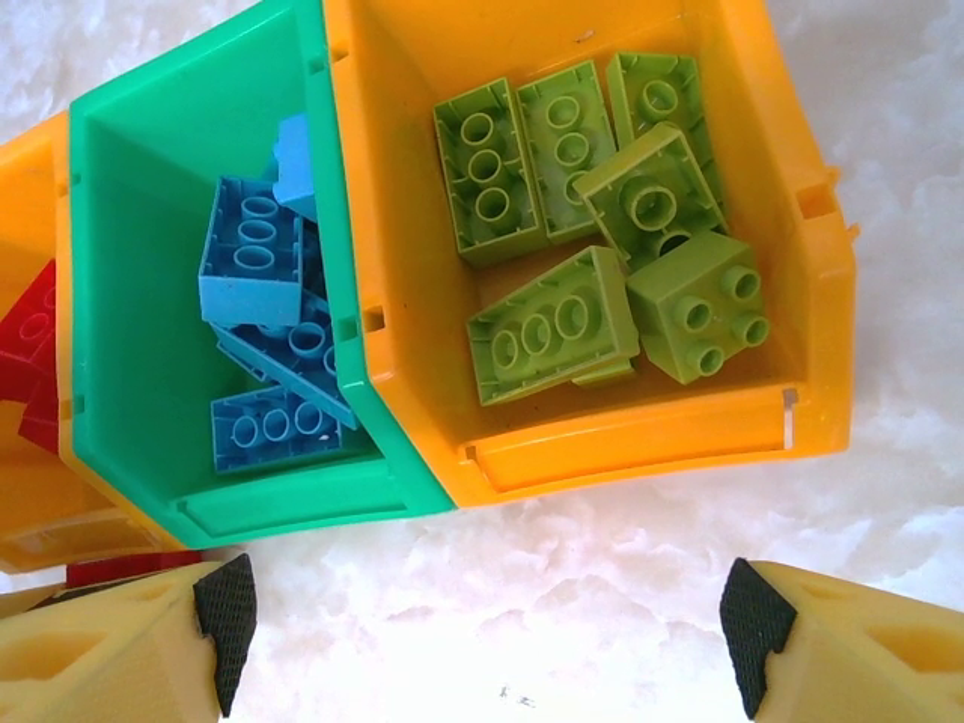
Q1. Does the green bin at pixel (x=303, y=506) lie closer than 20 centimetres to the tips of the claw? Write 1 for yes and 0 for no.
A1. 1

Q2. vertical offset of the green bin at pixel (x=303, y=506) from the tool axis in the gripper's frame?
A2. 6.8 centimetres down

